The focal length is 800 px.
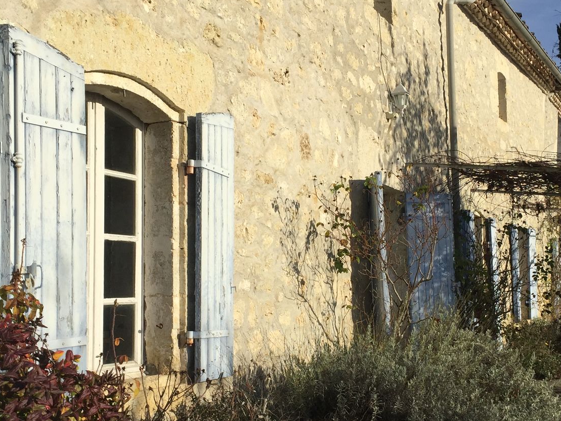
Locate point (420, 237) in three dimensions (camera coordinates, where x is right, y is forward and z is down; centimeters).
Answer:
(119, 675, 23)

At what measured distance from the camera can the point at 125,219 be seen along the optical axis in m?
4.13

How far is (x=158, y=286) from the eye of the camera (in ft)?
13.5

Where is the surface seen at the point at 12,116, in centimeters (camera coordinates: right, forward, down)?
(-101, 310, -36)

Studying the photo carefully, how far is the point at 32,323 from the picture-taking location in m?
2.56

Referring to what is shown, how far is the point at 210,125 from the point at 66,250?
1230mm

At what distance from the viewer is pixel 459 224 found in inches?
330

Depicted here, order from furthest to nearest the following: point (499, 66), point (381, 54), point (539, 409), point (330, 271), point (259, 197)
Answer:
point (499, 66)
point (381, 54)
point (330, 271)
point (259, 197)
point (539, 409)

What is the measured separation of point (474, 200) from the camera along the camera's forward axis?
9.60 metres

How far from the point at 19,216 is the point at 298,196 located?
250cm

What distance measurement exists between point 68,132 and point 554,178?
4.79 meters

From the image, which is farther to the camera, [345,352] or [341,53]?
[341,53]

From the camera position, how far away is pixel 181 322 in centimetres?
411

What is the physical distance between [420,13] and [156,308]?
192 inches

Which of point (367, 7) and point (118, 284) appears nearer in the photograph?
point (118, 284)

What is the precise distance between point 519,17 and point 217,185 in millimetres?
7487

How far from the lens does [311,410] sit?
4.05 m

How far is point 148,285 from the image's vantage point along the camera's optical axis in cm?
414

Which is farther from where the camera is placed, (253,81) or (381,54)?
(381,54)

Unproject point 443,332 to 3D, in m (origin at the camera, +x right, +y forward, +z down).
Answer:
(1.06, 5.12, 0.79)

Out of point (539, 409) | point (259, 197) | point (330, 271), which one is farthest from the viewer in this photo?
point (330, 271)

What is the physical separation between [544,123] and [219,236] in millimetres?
10933

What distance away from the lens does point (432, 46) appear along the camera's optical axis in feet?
26.7
